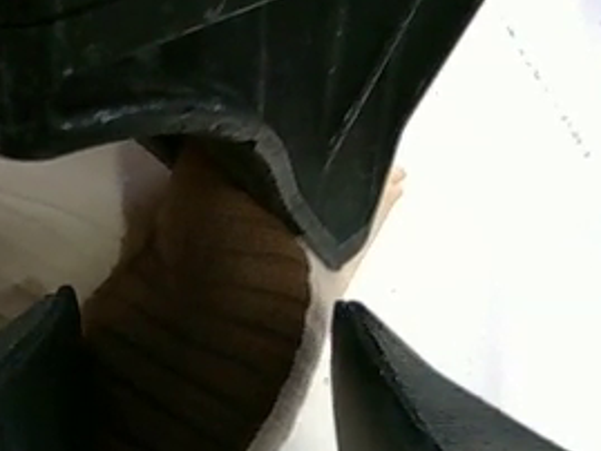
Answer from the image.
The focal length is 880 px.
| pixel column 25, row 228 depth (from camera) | 16.2 centimeters |
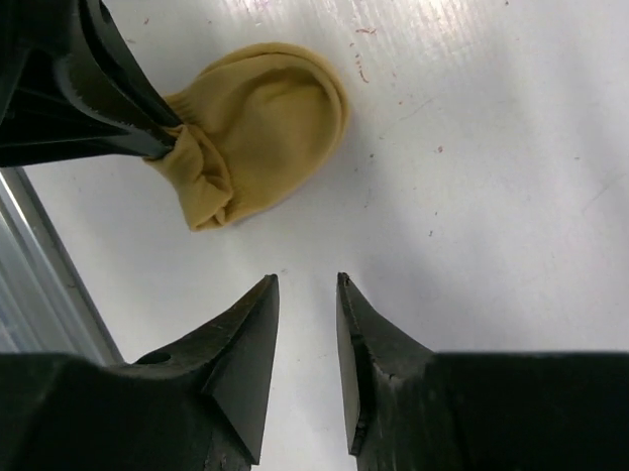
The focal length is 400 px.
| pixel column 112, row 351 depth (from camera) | 27.0 centimeters |
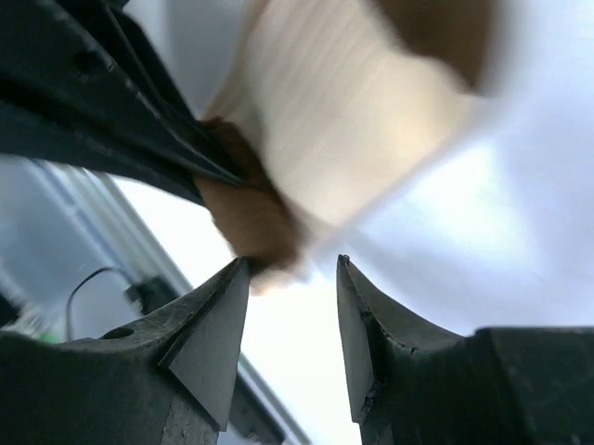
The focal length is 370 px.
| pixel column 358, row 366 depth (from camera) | 8.7 centimeters |
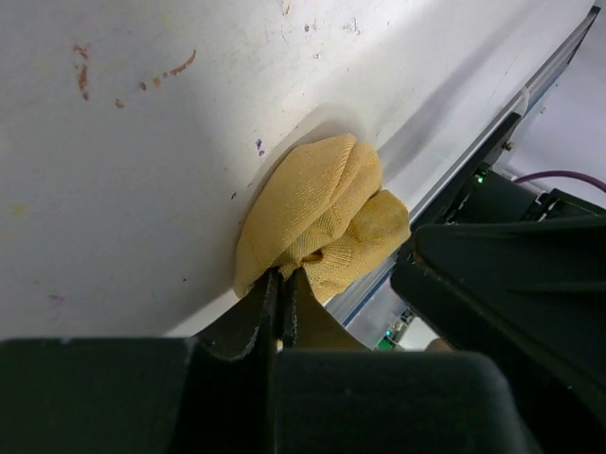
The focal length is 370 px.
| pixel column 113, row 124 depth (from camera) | 6.9 centimeters |
